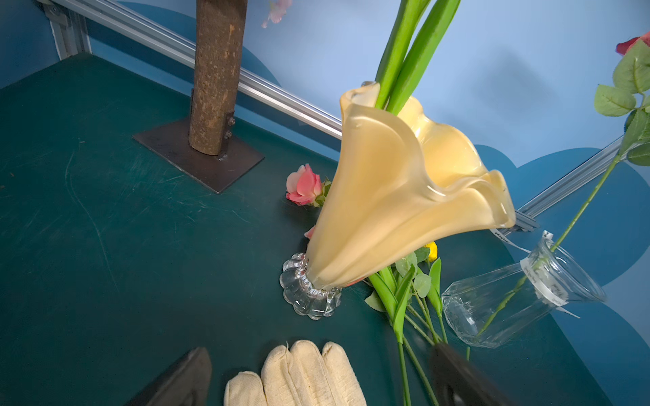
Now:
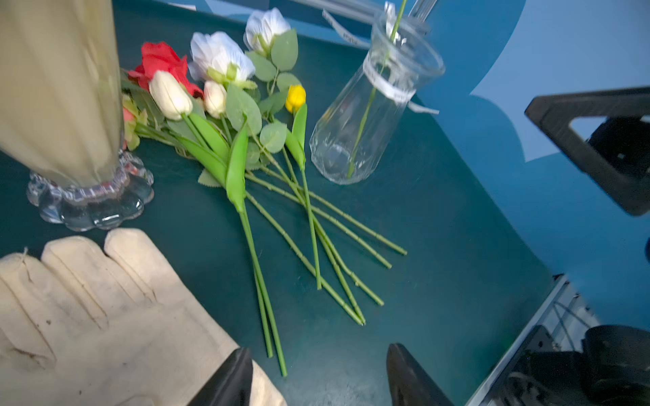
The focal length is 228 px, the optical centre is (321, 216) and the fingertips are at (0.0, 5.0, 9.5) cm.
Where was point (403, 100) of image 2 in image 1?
[559, 305]
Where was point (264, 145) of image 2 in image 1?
[417, 291]
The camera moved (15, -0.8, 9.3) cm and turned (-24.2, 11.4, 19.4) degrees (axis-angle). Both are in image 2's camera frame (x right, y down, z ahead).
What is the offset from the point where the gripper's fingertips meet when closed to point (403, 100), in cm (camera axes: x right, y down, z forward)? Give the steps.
Same point in image 1: (559, 305)
Lens distortion: small
Corrected for the turn = (559, 305) rotated by (24.2, -11.4, -19.4) degrees = (478, 137)
Disparity in x = 478 - 403 = 75 px
Pixels from centre = 478 - 321 = 157 px
Depth = (focal length * move right - pixels from centre * move ahead) / disparity = (228 * 15 - 157 * 9.3) / 75 = (3420 - 1460.1) / 75 = 1959.9 / 75 = 26.1 cm
Right of the camera: about 9.5 cm
Down from the camera: about -12.5 cm
Offset = (right, down, depth) - fingertips = (9.5, -12.5, 26.1) - (0.0, 5.0, 9.5) = (9.5, -17.5, 16.6) cm
Would the fingertips close on that exact spot? no
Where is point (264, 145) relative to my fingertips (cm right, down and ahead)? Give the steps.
Same point in image 1: (417, 291)
Lens distortion: small
Corrected for the turn = (417, 291) rotated by (24.2, -11.4, -19.4) degrees = (368, 166)
Disparity in x = 368 - 264 = 104 px
Pixels from centre = 368 - 321 = 47 px
Depth = (focal length * move right - pixels from centre * move ahead) / disparity = (228 * 15 - 47 * 9.3) / 104 = (3420 - 437.1) / 104 = 2982.9 / 104 = 28.7 cm
Right of the camera: about -7.2 cm
Down from the camera: about -8.3 cm
Offset = (right, down, depth) - fingertips = (-7.2, -8.3, 28.7) - (0.0, 5.0, 9.5) = (-7.2, -13.3, 19.2) cm
Would the fingertips close on that exact spot? no
